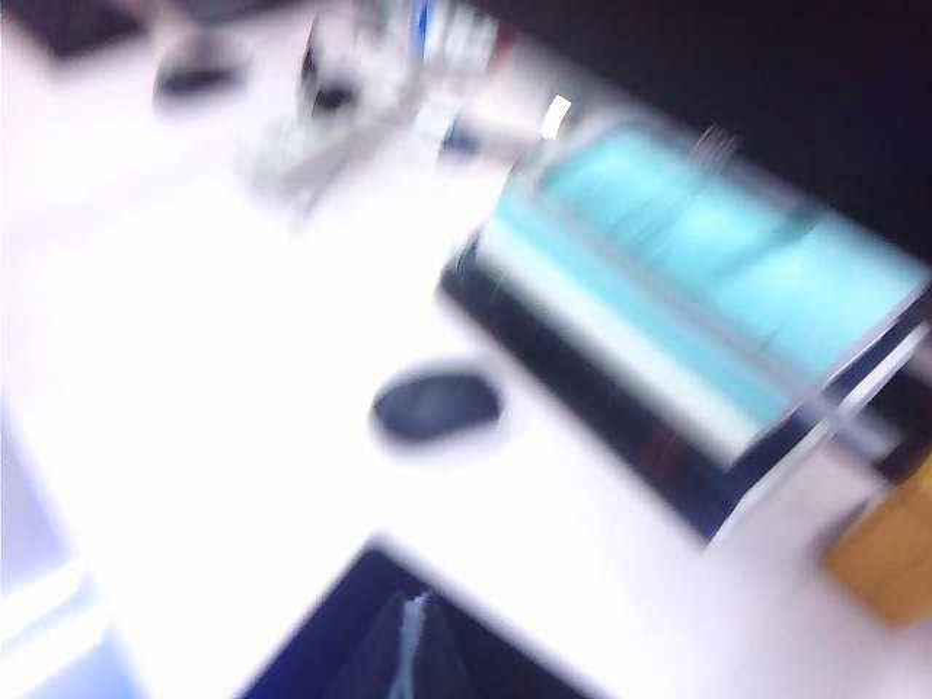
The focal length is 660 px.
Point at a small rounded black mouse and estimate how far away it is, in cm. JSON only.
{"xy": [439, 405], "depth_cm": 47.1}
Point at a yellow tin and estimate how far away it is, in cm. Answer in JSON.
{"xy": [887, 546], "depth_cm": 36.4}
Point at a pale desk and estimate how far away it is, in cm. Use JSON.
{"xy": [191, 366], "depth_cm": 53.1}
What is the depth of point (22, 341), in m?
0.55
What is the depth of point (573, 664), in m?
0.40
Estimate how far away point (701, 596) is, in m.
0.42
